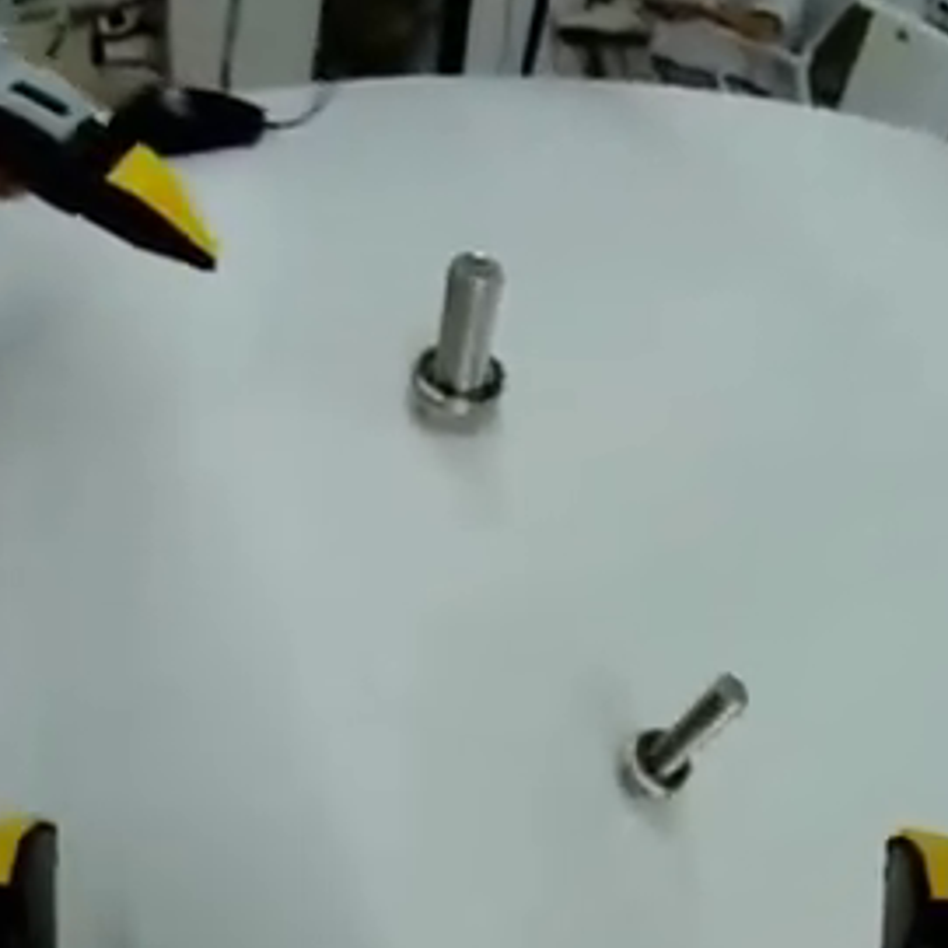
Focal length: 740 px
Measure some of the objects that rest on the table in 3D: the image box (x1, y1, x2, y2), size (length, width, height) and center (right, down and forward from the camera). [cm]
1. silver metal bolt: [619, 675, 749, 798], [1.7, 1.3, 5.7], [5.5, 7.1, 18.4] cm

